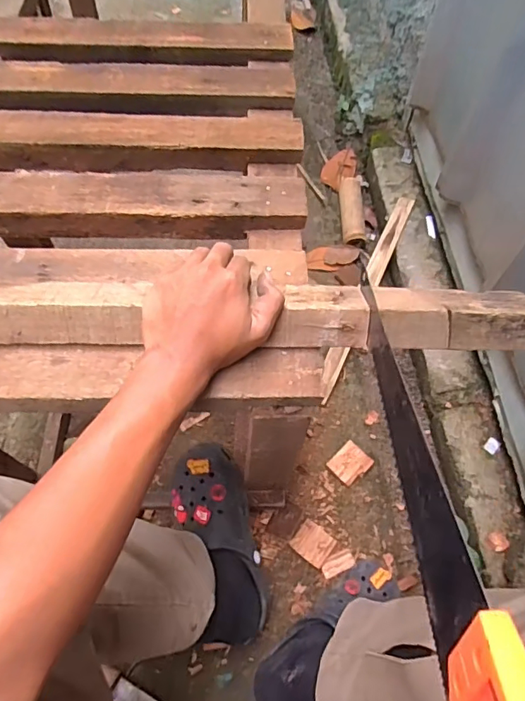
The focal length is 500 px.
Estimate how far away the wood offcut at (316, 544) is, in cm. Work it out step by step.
Edge pixels: (297, 530), (330, 556)
Real size: about 6.5 cm
Apparent size = sqrt((330 - 297)^2 + (556 - 530)^2) = 42 px
Distance from the camera = focal length * real size / apparent size = 500 * 6.5 / 42 = 77.4 cm
